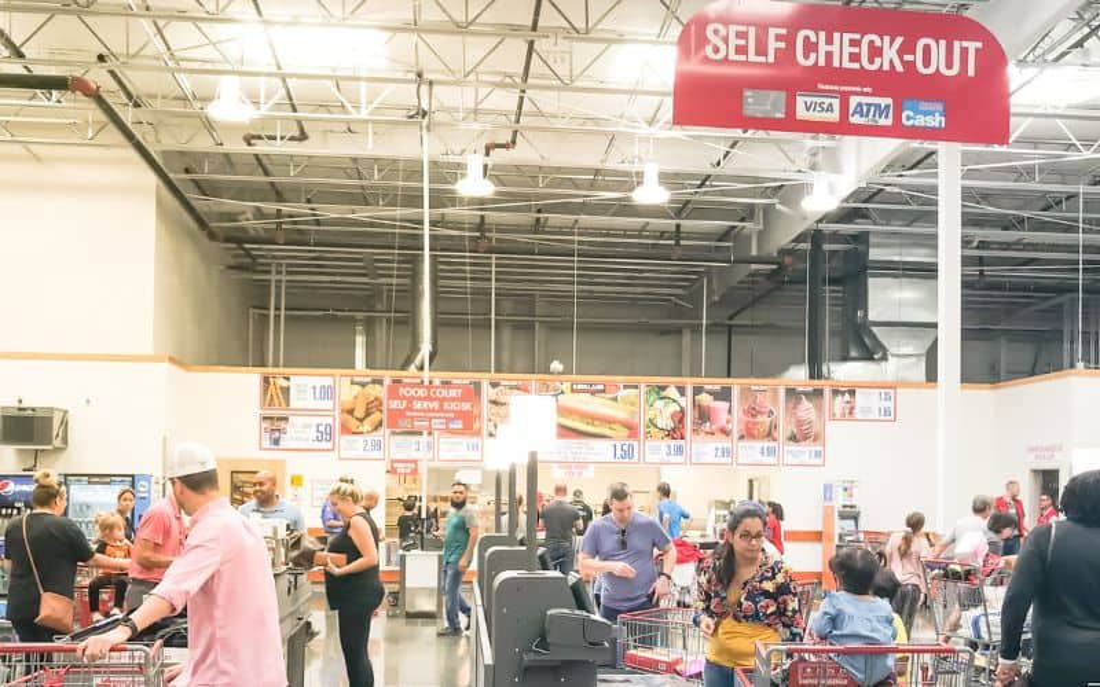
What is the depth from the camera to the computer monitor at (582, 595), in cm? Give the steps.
Edges: (575, 572), (588, 612)
Real size across the line of sight ~ 18.4 cm
Size in pixels = sqrt((588 - 575)**2 + (612 - 572)**2) = 42 px
Focal length ~ 1190 px
Distance = focal length * real size / size in pixels = 1190 * 18.4 / 42 = 521.3 cm
